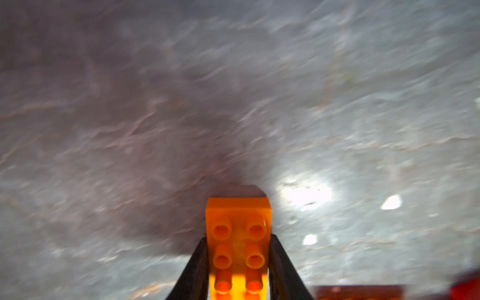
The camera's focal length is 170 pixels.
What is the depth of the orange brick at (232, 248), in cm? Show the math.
Actual size ≈ 3.0 cm
Edge pixels: (208, 248), (268, 248)
Size in the image = 268 − 208 = 60 px
Distance from the camera = focal length × actual size / size in the image = 170 × 3.0 / 60 = 8.5 cm
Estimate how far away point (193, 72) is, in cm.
7.3
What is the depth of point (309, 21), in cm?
6.9
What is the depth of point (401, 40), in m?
0.072
